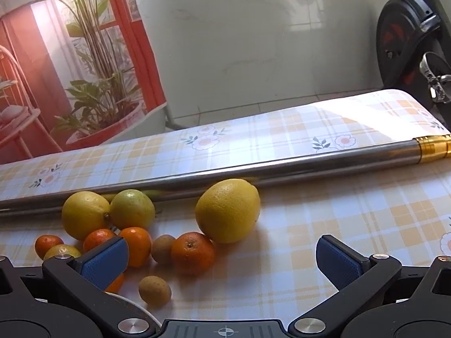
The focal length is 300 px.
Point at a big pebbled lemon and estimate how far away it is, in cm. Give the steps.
Pixel: (228, 210)
Endpoints: (209, 237), (248, 183)
Apparent size = sqrt((248 - 209)^2 + (237 - 183)^2) = 67 px
Real size ≈ 5.8 cm
Depth = focal length * real size / apparent size = 300 * 5.8 / 67 = 26.0 cm
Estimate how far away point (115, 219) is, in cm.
28.4
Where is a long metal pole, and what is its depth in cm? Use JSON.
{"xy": [427, 149], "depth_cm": 27.0}
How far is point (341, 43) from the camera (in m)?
1.229
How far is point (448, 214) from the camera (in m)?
0.228
